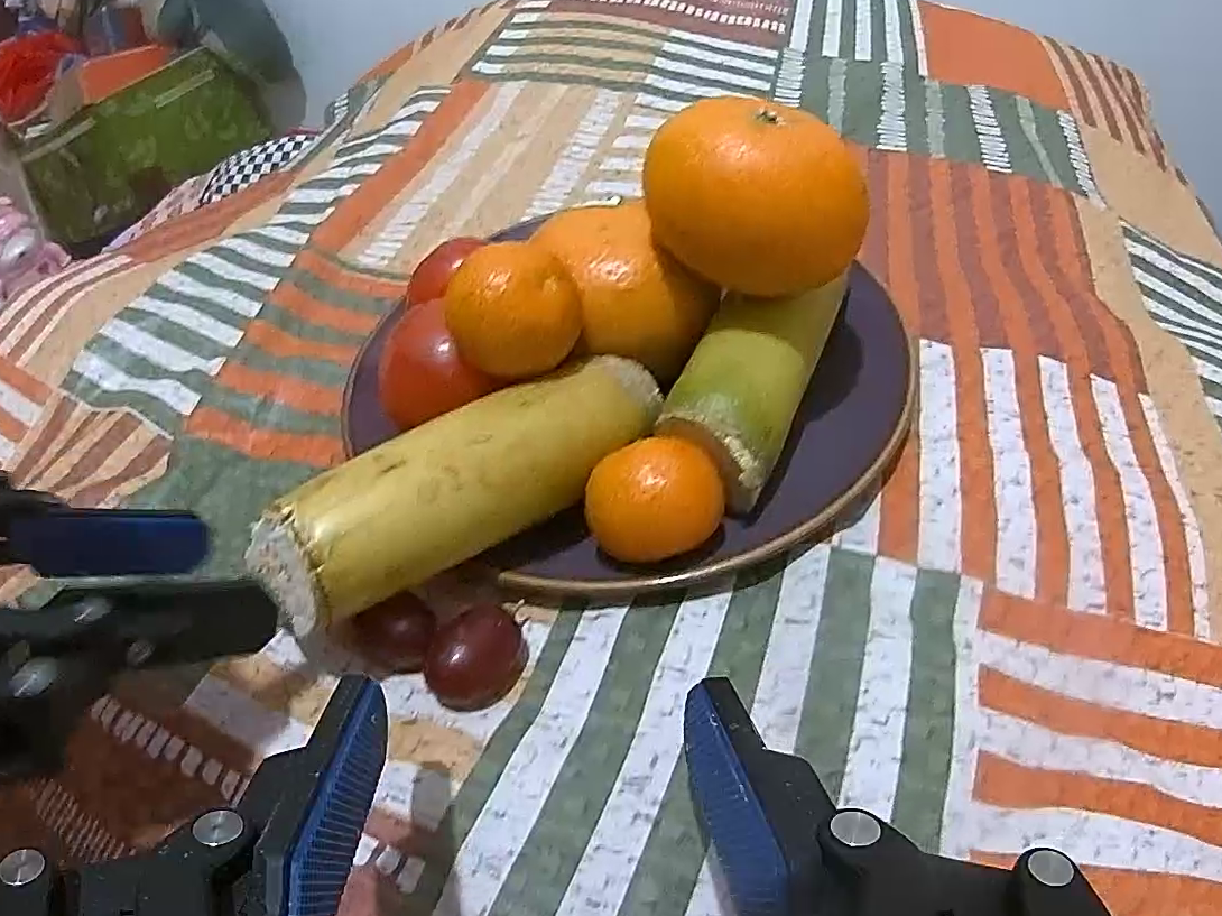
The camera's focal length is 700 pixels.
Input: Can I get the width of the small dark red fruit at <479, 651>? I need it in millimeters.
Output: Just about 25 millimeters.
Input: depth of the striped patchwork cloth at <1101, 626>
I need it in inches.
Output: The striped patchwork cloth at <1101, 626> sits about 5.4 inches away.
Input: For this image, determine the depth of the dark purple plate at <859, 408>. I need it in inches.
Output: That's 7.3 inches.
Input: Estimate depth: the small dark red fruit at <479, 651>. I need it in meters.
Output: I'd say 0.159 meters.
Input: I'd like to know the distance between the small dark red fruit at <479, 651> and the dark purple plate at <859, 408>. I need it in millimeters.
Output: Just about 128 millimeters.
